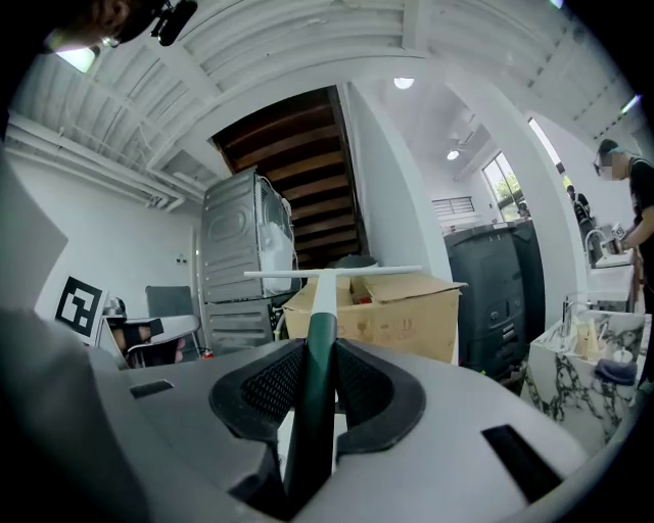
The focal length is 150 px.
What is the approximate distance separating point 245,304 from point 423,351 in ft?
2.718

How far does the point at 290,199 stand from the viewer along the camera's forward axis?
173.7 cm

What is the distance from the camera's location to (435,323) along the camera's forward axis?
0.357 meters

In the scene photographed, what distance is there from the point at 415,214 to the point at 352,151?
1466 millimetres

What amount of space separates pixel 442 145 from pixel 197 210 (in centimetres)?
648.4

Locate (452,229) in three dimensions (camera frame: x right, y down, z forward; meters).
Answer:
(0.755, -0.191, 0.768)

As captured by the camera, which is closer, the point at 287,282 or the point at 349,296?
the point at 349,296

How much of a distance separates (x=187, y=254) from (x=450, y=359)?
2932mm

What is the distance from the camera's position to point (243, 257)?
805mm

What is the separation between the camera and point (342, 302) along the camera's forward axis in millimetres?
676

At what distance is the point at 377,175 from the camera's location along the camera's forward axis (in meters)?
1.076

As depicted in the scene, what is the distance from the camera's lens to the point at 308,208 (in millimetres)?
1917

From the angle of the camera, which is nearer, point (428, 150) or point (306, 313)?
point (306, 313)

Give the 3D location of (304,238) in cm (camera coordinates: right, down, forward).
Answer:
(-33.3, -34.2, 230.7)

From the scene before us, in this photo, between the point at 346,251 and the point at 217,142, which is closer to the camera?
the point at 217,142

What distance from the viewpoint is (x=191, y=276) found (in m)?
1.894

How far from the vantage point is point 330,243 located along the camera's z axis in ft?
7.584

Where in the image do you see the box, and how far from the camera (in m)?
(400,313), 0.372 m
